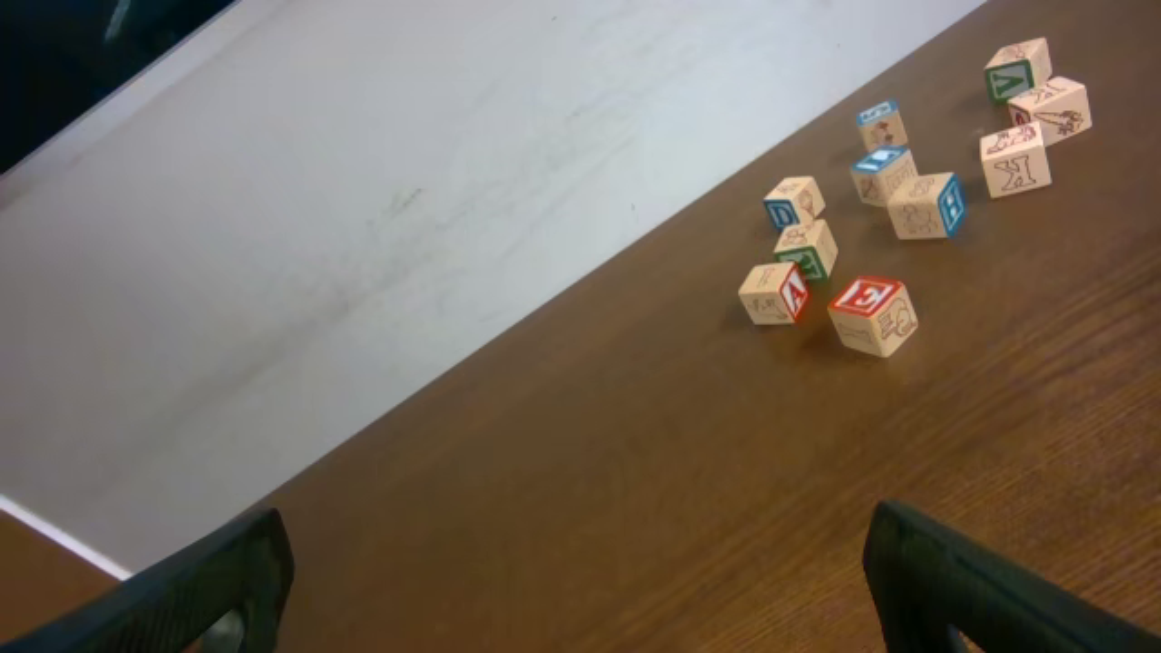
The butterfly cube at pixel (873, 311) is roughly 4.5 centimeters across.
